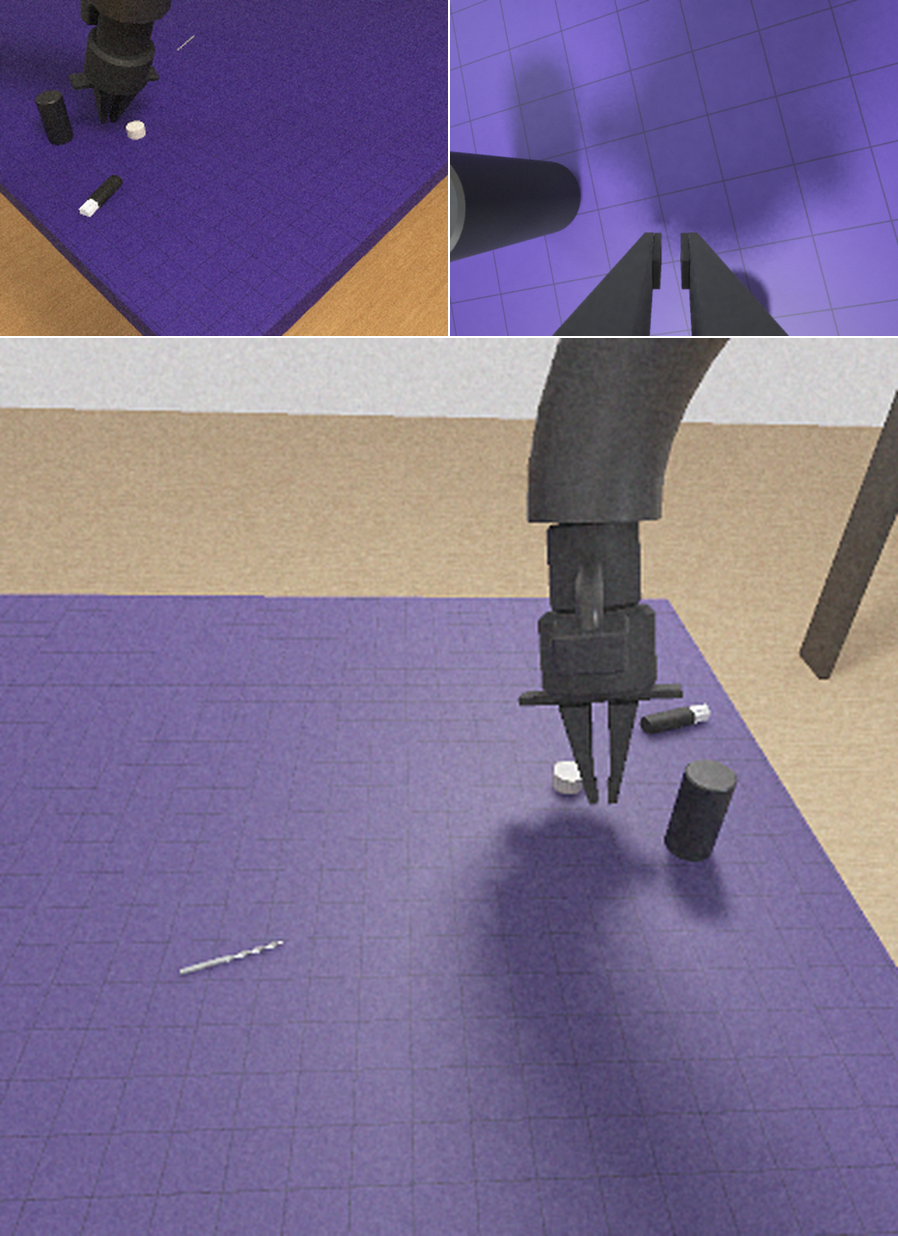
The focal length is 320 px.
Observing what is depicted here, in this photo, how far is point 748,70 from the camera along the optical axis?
121 millimetres

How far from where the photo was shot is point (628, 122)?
12.9 centimetres

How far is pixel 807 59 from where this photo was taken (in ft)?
0.382

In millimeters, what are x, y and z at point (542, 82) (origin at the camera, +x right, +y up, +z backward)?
(-57, 37, -138)

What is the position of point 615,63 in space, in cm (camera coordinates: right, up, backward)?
(-2.4, 4.3, -13.2)

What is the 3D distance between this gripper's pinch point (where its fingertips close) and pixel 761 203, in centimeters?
3.7

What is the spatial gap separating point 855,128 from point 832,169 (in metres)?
0.016

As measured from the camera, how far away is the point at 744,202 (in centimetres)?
11.9

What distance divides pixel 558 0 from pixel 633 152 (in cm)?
7.5

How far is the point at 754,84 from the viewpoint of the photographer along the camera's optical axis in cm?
12.0

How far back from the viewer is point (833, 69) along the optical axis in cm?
11.5

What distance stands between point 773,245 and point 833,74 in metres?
0.066

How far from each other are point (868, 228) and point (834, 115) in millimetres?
41

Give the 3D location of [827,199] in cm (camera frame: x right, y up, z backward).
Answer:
(5.5, -1.1, -11.3)

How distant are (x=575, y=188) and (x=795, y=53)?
9.9 cm

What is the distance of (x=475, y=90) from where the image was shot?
14.5 cm

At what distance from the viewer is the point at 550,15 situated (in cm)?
13.9

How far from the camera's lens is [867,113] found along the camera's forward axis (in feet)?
0.367

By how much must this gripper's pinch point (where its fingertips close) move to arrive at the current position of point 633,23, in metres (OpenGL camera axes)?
(-0.016, 0.087, -0.021)

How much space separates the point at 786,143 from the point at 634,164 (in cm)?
5.9
